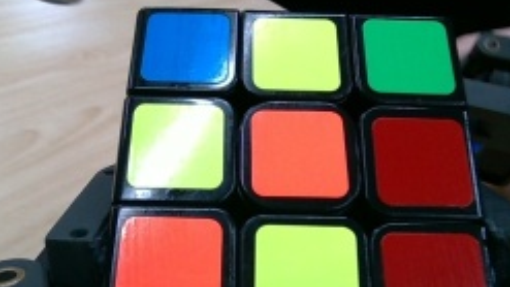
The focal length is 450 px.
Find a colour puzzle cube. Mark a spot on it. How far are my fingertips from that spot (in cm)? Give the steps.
Where the fingertips would meet: pixel (270, 191), depth ≈ 11.2 cm
Colour puzzle cube: pixel (300, 234), depth ≈ 7.4 cm
Forward = object depth - fingertip depth = 7.4 - 11.2 = -3.8 cm
Right of the fingertips ≈ 0.2 cm
Down from the fingertips ≈ 0.6 cm
Straight-line distance = sqrt(forward^2 + right^2 + down^2) = sqrt((-3.8)^2 + 0.2^2 + 0.6^2) = 3.9 cm
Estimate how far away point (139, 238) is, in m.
0.075
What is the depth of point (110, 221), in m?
0.078
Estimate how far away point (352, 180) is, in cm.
7.7
